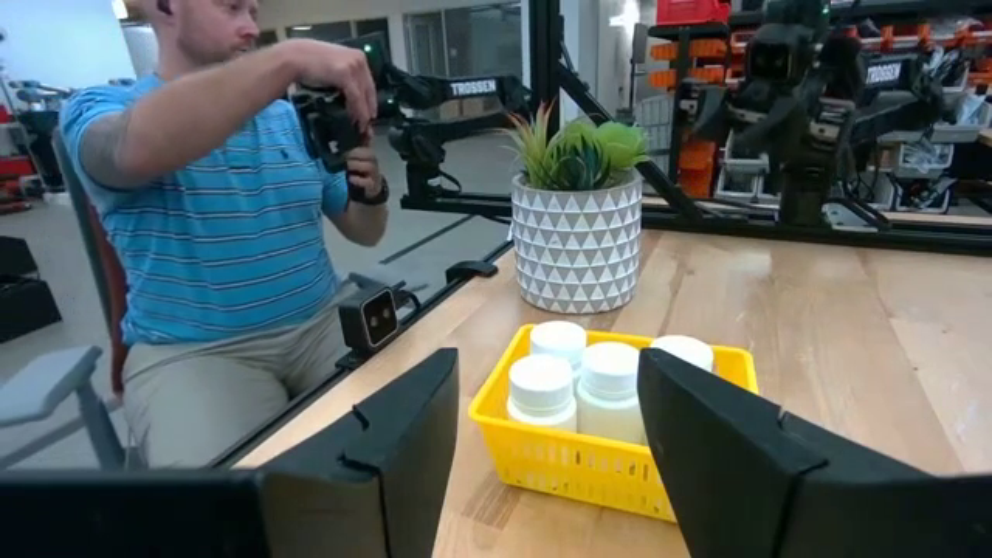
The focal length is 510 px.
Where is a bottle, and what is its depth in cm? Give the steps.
Position in the image: (543, 396)
Edges: (541, 355), (541, 425)
Span in pixels = 425 - 355 = 70 px
Real span ≈ 4.0 cm
Depth = focal length × real span / span in pixels = 510 × 4.0 / 70 = 29.1 cm
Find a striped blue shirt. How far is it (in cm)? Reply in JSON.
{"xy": [214, 231], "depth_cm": 65.9}
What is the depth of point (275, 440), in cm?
34.3
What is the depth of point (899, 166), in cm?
180.0
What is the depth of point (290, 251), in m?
0.73
